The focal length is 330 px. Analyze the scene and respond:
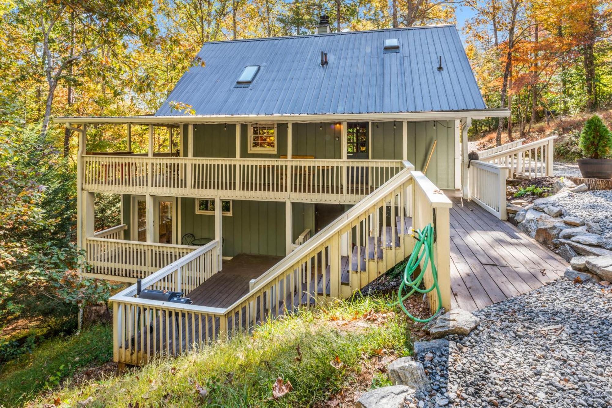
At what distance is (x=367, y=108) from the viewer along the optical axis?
29.9 feet

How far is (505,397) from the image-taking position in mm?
1961

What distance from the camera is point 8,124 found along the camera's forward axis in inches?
242

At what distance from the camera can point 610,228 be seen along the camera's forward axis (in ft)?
14.7

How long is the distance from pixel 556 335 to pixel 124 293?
586 cm

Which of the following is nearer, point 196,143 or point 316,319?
point 316,319

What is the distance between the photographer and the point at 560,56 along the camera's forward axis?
17.0m

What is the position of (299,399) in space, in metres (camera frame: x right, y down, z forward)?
(-0.05, 1.41, 2.37)

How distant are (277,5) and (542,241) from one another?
874 inches

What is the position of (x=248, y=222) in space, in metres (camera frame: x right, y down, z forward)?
(-1.91, 0.63, 11.00)

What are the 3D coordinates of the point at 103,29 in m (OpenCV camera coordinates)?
(-3.36, -2.89, 5.45)

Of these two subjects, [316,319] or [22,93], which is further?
[22,93]

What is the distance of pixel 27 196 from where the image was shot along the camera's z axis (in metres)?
6.23

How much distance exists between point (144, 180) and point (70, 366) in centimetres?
491

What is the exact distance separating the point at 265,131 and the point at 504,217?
740 centimetres

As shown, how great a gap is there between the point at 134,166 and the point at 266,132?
161 inches

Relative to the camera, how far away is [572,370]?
2.13 m

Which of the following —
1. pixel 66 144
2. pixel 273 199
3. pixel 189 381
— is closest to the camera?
pixel 189 381

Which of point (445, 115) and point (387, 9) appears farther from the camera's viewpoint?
point (387, 9)

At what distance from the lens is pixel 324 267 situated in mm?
4086

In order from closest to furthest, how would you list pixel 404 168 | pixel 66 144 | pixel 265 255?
pixel 404 168 < pixel 265 255 < pixel 66 144

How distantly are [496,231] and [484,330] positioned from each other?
3.59 metres

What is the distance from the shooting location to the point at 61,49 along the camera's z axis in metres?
15.4
